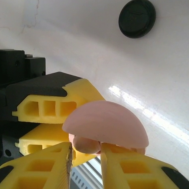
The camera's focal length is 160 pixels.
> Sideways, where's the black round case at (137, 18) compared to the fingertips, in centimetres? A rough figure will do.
7 centimetres to the right
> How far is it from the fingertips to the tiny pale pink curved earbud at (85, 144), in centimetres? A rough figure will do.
about 1 centimetre
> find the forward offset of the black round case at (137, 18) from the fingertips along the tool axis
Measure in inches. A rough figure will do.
about 6 inches
